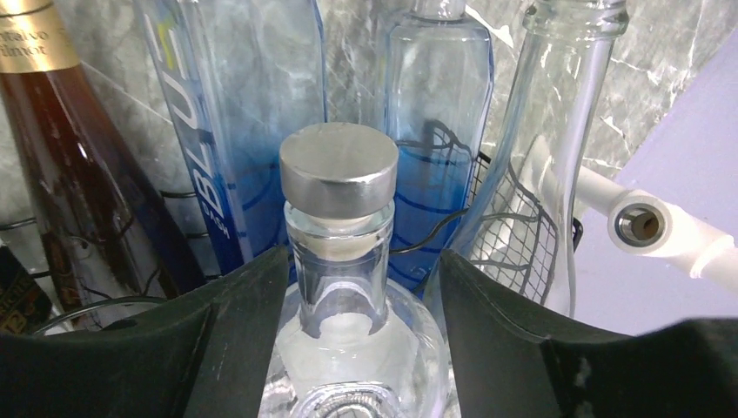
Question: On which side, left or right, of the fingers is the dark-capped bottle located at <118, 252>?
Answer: left

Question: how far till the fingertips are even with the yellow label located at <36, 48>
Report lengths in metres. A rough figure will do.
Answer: 0.06 metres

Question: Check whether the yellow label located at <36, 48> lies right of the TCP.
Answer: no

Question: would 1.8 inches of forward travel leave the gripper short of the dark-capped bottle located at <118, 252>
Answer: no

